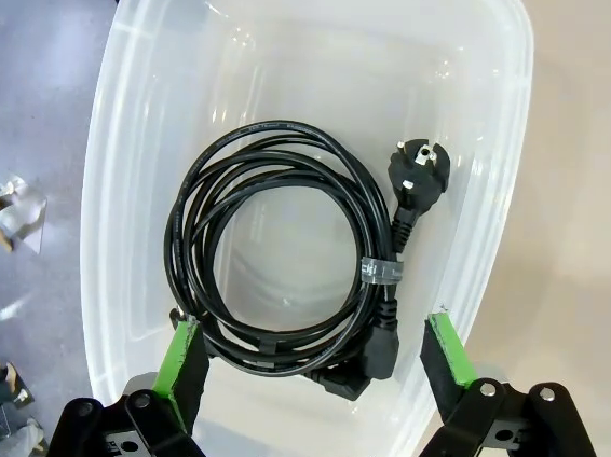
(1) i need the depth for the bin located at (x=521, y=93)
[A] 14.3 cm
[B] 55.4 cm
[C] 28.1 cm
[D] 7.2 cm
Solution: [A]
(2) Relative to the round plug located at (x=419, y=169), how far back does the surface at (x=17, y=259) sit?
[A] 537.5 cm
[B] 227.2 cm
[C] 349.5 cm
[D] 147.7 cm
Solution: [D]
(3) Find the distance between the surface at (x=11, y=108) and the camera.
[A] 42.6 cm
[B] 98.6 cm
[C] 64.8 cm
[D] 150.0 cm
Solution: [D]
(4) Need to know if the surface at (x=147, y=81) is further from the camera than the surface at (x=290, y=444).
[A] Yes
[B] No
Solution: [B]
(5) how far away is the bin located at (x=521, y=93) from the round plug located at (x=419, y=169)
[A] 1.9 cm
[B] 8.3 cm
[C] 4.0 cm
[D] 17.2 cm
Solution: [B]
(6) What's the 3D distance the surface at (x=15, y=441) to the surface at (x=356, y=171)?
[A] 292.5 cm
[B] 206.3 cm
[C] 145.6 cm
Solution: [A]
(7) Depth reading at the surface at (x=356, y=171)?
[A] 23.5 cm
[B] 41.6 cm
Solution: [A]
